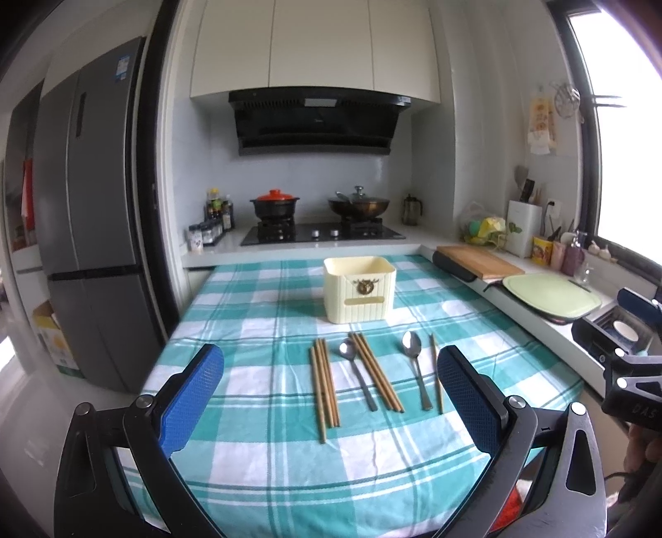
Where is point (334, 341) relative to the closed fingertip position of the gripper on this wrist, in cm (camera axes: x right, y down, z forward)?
(1.1, 11.0, 40.8)

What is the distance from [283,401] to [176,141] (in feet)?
3.331

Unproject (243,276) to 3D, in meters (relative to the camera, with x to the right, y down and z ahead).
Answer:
(-0.306, 0.008, 0.879)

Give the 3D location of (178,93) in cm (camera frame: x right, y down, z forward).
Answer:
(-62.4, -75.1, 72.7)

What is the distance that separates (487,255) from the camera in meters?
0.855

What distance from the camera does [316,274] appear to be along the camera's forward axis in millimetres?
896

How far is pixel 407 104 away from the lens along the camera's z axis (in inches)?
40.74

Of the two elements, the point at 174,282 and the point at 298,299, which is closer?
the point at 298,299

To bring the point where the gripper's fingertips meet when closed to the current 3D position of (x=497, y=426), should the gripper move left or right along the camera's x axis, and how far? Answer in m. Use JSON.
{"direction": "right", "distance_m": 0.053}

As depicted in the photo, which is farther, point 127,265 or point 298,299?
point 127,265

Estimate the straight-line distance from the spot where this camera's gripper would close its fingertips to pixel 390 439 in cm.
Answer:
27.6

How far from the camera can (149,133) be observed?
26.30 inches

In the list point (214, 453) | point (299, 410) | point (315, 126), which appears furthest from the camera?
point (315, 126)

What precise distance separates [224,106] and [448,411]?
156.9 centimetres

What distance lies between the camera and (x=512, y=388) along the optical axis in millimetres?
351

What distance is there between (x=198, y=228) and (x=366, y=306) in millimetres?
787

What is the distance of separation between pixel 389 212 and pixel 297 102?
0.894 m

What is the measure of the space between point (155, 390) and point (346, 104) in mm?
1373

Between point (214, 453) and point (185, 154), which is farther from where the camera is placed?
point (185, 154)

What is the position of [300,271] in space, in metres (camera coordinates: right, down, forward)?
(-0.104, -0.010, 0.924)

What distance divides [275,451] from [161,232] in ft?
2.855

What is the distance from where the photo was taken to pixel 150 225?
31.31 inches

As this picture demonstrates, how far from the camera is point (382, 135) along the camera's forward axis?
1294 mm

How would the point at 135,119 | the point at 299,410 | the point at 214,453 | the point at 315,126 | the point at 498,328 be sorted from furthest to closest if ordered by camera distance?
the point at 315,126 > the point at 135,119 > the point at 498,328 > the point at 299,410 > the point at 214,453

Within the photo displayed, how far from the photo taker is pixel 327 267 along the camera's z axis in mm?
612

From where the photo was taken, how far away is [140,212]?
0.768 m

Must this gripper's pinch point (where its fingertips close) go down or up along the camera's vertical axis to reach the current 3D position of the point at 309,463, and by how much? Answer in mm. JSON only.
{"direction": "down", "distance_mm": 212}
